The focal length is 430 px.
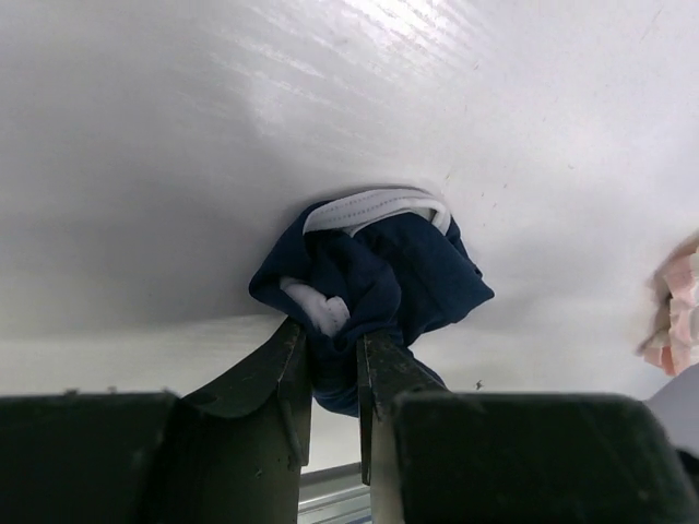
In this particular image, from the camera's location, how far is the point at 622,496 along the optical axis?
0.096 ft

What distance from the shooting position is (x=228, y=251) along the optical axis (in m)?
0.125

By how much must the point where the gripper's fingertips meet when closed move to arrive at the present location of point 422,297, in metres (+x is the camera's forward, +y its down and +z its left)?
(0.004, -0.006, -0.031)

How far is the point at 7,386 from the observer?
120 mm

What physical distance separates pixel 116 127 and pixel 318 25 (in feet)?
0.163

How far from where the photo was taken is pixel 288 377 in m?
0.085

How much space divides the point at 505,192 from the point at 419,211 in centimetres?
4.3

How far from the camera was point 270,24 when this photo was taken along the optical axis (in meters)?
0.091

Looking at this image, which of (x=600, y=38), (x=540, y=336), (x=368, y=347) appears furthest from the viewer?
(x=540, y=336)

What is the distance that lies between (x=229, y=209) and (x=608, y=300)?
10.98 inches

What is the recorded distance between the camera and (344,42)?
0.101m

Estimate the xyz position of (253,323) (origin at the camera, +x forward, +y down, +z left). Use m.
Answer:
(0.149, 0.019, 0.034)

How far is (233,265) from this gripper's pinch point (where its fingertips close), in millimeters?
40

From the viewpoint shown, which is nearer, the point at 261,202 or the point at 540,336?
the point at 261,202

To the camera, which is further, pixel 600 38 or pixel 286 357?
pixel 600 38

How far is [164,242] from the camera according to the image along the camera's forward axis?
11.4 cm

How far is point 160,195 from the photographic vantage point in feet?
0.344

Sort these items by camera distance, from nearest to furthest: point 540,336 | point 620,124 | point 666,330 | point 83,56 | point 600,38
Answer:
point 83,56 < point 600,38 < point 620,124 < point 540,336 < point 666,330

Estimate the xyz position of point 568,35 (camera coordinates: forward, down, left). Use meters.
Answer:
(0.130, -0.072, -0.066)

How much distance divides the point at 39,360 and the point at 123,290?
0.032 m

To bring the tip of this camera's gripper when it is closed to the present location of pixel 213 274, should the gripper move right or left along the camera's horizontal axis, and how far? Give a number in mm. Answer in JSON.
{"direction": "left", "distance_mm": 36}

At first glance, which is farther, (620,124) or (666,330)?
(666,330)

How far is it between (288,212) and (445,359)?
0.147 metres

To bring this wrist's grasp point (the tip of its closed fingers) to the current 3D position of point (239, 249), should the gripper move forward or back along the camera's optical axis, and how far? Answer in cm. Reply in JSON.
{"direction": "back", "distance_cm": 2.3}

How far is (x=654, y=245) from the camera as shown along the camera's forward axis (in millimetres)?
268

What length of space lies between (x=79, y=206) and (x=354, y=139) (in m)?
0.071

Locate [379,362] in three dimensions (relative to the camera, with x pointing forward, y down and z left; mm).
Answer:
(92, 20, -6)
